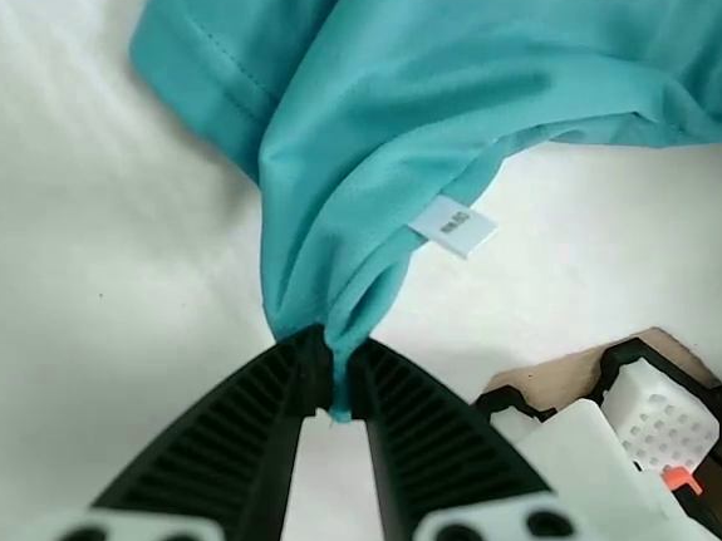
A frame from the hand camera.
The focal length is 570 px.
Judge whether the spot at (551, 527) lies more than 6.2in away from the camera.
nope
Judge whether the spot at (553, 269) lies more than 16in away from the camera.
nope
Judge whether the spot at (102, 222) lies more than 2.7in away from the camera.
yep
Judge whether the spot at (717, 188) lies more than 20in away from the camera.
nope
Judge whether the spot at (659, 306) lies more than 10in away from the camera.
nope
Judge whether the spot at (511, 373) lies more than 19in away from the camera.
nope
